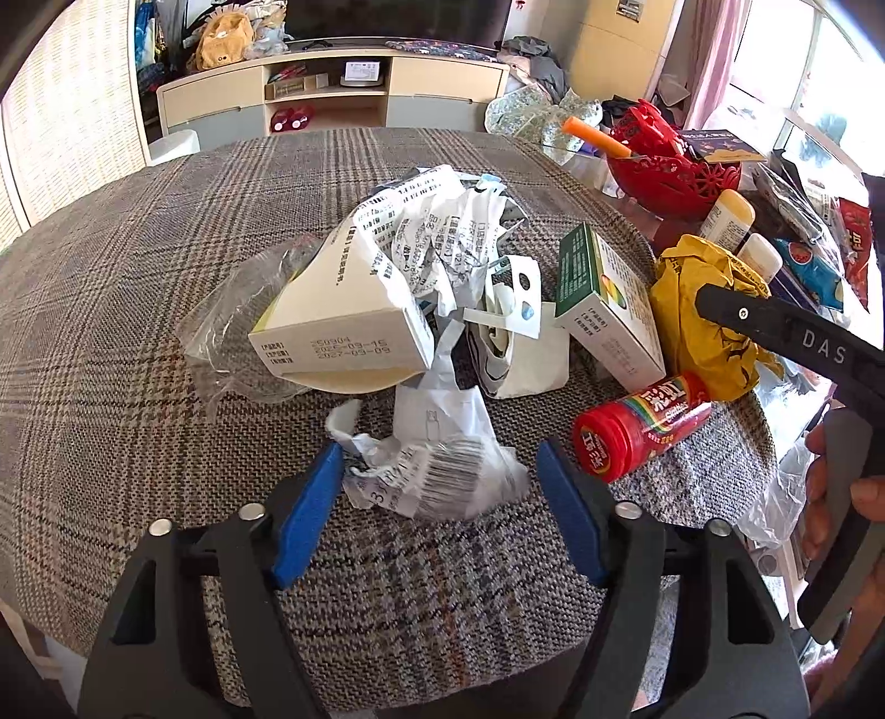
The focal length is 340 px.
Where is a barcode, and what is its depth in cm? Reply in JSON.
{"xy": [453, 470], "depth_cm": 10.2}
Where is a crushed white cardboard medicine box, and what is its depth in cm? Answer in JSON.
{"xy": [603, 308], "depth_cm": 13.6}
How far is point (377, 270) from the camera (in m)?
0.095
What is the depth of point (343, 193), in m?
0.253
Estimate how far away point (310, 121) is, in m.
1.160
